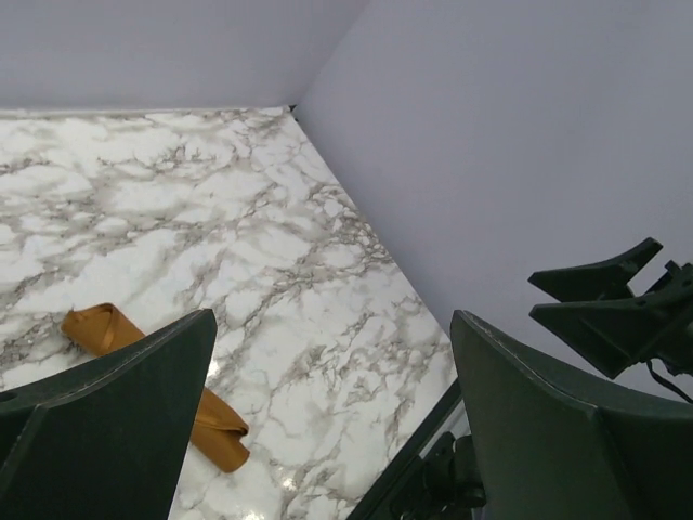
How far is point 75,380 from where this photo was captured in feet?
0.277

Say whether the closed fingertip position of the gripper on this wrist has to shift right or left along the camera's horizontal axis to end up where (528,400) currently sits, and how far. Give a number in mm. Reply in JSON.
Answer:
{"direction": "right", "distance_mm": 43}

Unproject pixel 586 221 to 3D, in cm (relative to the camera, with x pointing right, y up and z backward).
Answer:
(40.5, 7.5, -72.0)

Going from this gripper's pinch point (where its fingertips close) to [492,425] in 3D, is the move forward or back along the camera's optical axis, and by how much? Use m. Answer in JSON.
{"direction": "back", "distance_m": 0.042}

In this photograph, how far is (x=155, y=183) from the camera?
25.98 inches

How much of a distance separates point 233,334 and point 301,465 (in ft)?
0.670

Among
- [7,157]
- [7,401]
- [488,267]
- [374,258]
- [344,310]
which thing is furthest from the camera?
[374,258]

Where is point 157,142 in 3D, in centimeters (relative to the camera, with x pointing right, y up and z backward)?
(-31.9, 20.4, -70.1)

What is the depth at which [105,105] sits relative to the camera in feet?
2.195

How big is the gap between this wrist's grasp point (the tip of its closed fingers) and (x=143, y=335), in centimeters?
44.5

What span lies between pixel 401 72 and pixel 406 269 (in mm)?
407

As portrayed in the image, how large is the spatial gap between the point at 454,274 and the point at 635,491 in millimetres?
844

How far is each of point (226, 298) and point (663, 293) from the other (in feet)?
1.731

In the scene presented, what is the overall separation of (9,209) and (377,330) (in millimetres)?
579

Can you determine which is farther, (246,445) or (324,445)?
(324,445)

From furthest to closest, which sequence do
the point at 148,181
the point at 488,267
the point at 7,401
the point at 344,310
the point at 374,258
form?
the point at 374,258
the point at 488,267
the point at 344,310
the point at 148,181
the point at 7,401

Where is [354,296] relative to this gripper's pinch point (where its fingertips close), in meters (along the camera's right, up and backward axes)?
(0.016, -0.040, -0.654)

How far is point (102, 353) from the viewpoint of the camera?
0.460m

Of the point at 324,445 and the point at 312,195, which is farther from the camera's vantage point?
the point at 312,195

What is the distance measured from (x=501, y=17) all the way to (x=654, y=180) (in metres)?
0.363

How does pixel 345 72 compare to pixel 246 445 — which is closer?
pixel 246 445

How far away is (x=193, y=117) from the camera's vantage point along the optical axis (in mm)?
781

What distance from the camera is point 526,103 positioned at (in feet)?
2.370

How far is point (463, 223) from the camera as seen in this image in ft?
2.769

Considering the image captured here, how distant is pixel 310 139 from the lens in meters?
1.001

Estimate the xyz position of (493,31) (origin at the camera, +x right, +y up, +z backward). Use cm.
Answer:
(24.7, 40.0, -72.0)

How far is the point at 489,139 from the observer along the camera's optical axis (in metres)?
0.773
